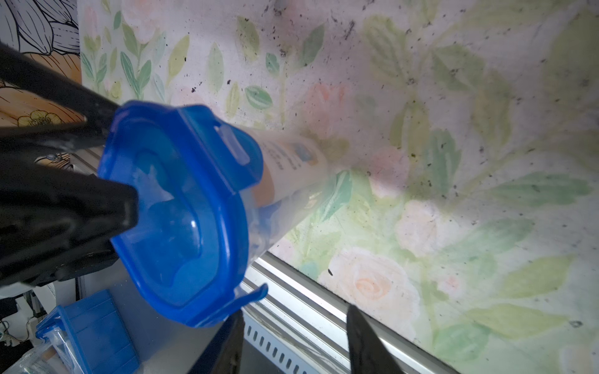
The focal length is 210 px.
Query: What depth does the camera see the point at x=541, y=226 at? Roughly is fine.
Result: 0.14 metres
Query: From this vantage point, how far off is the point at x=462, y=121? Roughly is fine.
Result: 0.15 metres
Query: Which is nearer to us in this shot, the point at x=93, y=78 or the point at x=508, y=333?
Result: the point at x=508, y=333
Query: How far away from the viewer does the point at x=480, y=276 sit? Roughly is fine.
Result: 0.17 metres
Query: Tell me the distance from the camera to the point at x=491, y=287. Roughly is fine.
Result: 0.16 metres
Query: Give an estimate of the distance between the point at x=93, y=78 and the point at x=480, y=276. Roughly is fine.
Result: 0.57 metres
Query: What depth does the camera see the point at x=478, y=334 at? Roughly is fine.
Result: 0.18 metres
